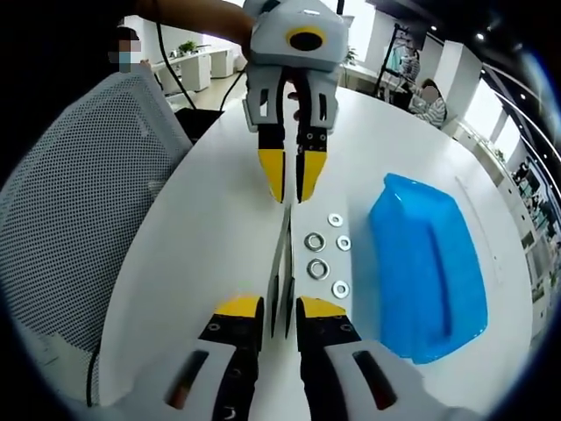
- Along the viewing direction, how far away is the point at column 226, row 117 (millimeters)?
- Approx. 300 millimeters
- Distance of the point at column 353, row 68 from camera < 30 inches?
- No
